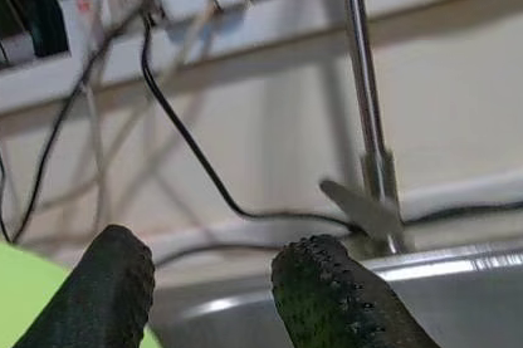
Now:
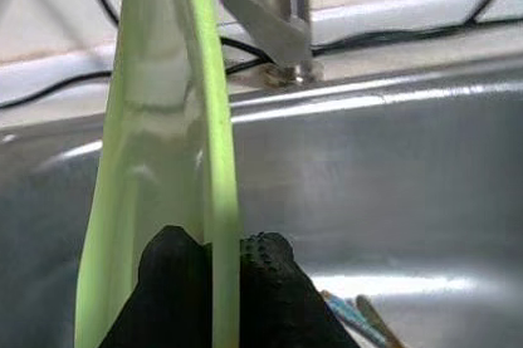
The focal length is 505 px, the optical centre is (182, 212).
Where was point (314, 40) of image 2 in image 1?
[403, 216]
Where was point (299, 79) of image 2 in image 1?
[393, 249]
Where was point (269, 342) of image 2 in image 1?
on the gripper
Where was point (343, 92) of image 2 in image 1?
[436, 259]
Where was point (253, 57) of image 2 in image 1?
[347, 231]
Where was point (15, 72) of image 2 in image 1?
hidden
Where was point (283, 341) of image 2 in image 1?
on the gripper
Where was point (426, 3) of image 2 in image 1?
[504, 181]
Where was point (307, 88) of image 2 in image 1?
[401, 257]
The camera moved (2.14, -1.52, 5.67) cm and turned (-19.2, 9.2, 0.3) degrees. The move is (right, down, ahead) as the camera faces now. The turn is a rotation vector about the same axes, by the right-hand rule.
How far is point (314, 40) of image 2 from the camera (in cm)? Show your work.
Same point in image 1: (403, 216)
Lens distortion: small
Corrected for the turn = (403, 216) rotated by (19.2, -9.2, -0.3) degrees = (320, 44)
Parallax in x = 320 - 314 = 6 px, too small to triangulate
Depth by eye ≈ 43.3 cm
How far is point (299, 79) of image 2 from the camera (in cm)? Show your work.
Same point in image 1: (393, 249)
Lens distortion: small
Corrected for the turn = (393, 249) rotated by (19.2, -9.2, -0.3) degrees = (307, 78)
Parallax in x = 307 - 299 = 8 px, too small to triangulate
Depth by eye ≈ 39.2 cm
